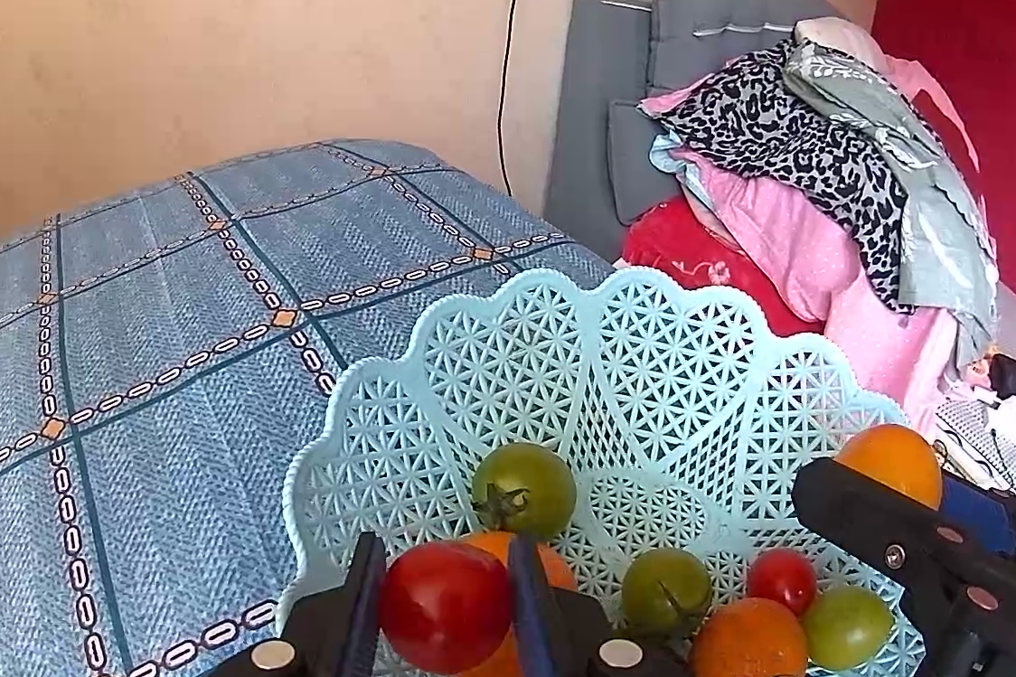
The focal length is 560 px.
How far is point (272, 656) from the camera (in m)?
0.078
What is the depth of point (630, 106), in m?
1.176
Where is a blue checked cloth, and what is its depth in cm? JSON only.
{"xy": [8, 486], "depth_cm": 18.7}
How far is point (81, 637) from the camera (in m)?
0.151
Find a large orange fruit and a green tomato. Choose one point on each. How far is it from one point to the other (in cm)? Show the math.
Large orange fruit: at (752, 641), depth ≈ 12.9 cm
Green tomato: at (526, 490), depth ≈ 16.6 cm
Gap across the image ≈ 7.3 cm
Depth gap = 16.6 - 12.9 = 3.7 cm
Total distance = √(gap across the image² + depth gap²) = √(7.3² + 3.7²) = 8.2 cm
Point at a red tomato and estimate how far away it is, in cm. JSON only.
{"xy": [446, 604], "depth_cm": 10.3}
